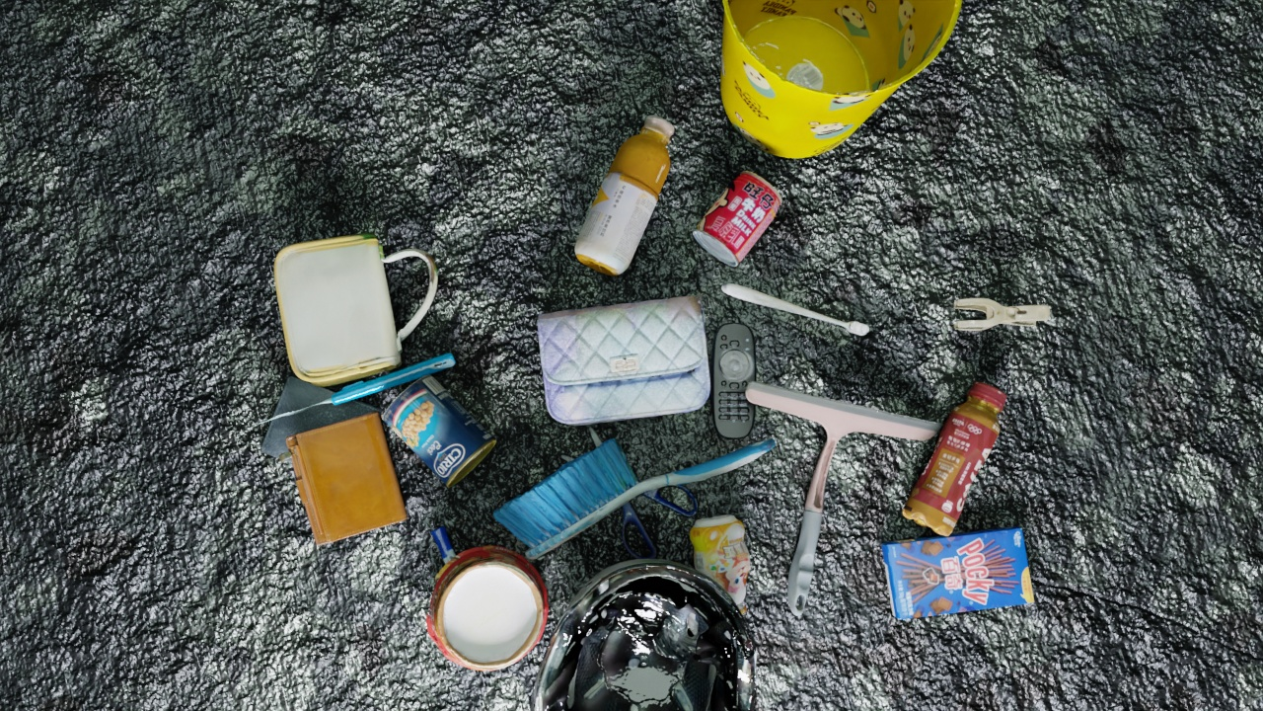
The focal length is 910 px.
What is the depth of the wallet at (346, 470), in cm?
102.7
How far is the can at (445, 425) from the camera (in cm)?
102.9
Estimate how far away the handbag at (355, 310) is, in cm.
105.3
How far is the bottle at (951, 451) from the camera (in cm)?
102.8
